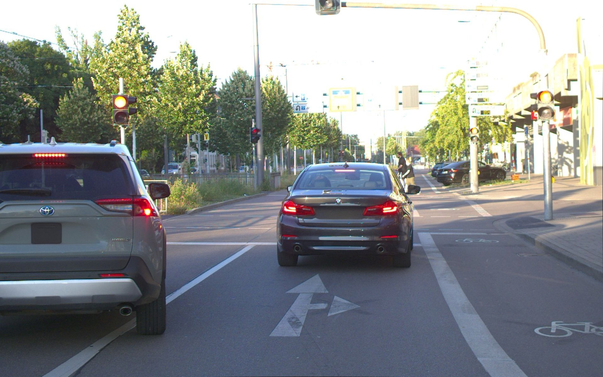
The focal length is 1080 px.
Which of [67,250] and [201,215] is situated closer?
[67,250]

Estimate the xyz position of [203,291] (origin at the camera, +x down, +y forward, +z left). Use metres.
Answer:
(1.21, 12.38, 1.11)

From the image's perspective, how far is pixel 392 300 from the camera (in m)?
11.6

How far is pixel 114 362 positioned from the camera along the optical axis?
802 centimetres

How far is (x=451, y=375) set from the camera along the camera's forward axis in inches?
297

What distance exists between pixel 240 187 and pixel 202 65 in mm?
5345

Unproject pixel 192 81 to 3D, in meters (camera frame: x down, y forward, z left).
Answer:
(-4.25, 44.46, 4.42)

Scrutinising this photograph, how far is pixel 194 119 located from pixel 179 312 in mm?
34448

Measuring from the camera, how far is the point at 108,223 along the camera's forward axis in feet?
26.8

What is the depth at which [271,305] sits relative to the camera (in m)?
11.1

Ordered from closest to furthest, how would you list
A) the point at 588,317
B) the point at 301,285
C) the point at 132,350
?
the point at 132,350
the point at 588,317
the point at 301,285

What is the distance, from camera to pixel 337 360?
811cm

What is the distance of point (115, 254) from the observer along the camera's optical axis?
8163 millimetres

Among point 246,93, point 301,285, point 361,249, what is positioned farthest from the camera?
point 246,93

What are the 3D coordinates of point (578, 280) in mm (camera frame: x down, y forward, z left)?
(1183, 13445, -3492)

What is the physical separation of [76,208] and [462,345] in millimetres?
3267

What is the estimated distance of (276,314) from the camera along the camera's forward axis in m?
10.4

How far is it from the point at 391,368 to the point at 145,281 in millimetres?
1951

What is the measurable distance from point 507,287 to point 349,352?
4.66m

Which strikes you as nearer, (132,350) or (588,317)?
(132,350)

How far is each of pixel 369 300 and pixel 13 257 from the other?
460cm

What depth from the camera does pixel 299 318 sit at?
10.1 m
